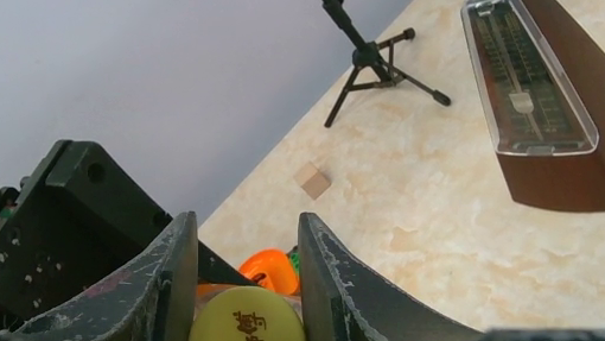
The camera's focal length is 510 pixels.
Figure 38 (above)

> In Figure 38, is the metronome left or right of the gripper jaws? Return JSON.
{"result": "right"}
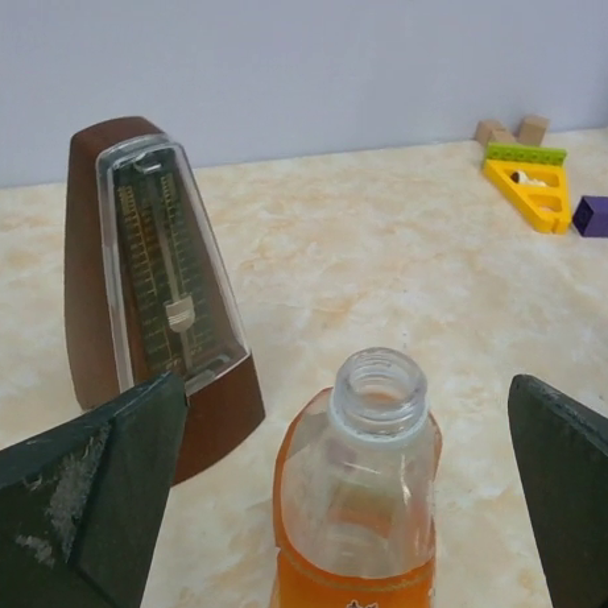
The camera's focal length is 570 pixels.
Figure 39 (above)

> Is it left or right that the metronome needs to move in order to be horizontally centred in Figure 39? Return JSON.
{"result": "right"}
